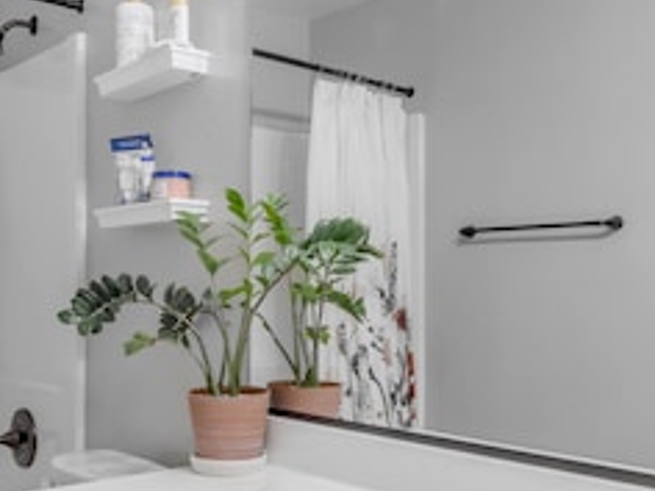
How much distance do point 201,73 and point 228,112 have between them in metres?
0.11

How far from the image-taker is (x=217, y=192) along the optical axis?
6.07 ft

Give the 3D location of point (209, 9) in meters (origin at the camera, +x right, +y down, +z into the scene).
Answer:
(-0.27, -0.52, 1.90)

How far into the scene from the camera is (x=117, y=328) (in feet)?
6.94

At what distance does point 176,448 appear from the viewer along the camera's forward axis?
6.18 ft

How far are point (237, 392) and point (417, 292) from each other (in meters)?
0.43

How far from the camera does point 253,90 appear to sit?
1765 millimetres

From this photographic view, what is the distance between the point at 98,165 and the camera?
2281mm

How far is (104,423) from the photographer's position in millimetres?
2150

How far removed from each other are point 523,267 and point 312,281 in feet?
1.55

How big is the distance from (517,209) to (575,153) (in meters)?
0.13

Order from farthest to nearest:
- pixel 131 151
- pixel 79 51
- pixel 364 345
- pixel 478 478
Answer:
pixel 79 51 → pixel 131 151 → pixel 364 345 → pixel 478 478

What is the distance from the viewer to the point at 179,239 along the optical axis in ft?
6.34

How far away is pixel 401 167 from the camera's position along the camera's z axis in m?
1.49

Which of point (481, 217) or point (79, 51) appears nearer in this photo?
point (481, 217)

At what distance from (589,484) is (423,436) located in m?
0.33

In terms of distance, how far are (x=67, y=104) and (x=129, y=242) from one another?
0.50m

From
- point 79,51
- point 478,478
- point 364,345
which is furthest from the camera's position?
point 79,51

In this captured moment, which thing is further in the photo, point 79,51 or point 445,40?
point 79,51

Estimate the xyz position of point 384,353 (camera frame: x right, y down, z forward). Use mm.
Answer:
(102, 202, 1505)

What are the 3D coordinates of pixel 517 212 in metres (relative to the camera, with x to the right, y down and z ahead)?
(0.30, -0.05, 1.31)

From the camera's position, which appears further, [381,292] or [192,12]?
[192,12]

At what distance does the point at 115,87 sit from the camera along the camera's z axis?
199cm
